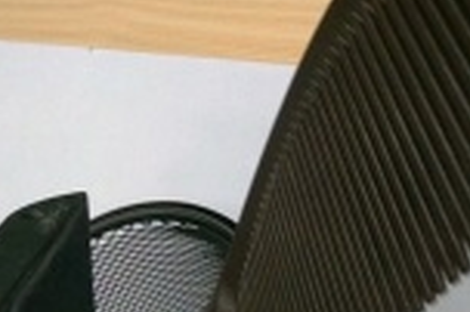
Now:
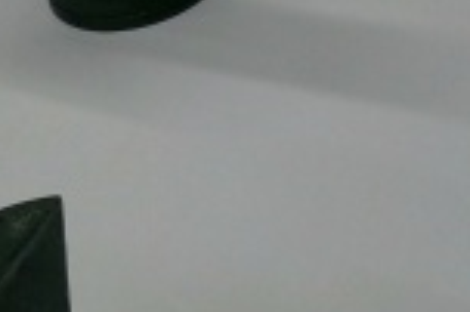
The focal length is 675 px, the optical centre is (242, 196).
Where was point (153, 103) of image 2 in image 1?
out of view
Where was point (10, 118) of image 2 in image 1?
out of view
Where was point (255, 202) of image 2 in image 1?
out of view
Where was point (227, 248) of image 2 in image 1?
out of view
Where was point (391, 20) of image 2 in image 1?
out of view
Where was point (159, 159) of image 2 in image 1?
out of view
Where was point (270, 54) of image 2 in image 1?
out of view
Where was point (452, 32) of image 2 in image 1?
out of view
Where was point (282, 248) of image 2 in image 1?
out of view
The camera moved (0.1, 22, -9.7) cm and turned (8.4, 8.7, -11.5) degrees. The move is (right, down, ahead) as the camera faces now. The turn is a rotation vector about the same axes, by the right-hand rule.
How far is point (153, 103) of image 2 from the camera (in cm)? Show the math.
In image 1: out of view, so can't triangulate
Depth by eye: about 25.5 cm
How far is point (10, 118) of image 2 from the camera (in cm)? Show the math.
In image 1: out of view, so can't triangulate
Depth by eye: about 26.2 cm
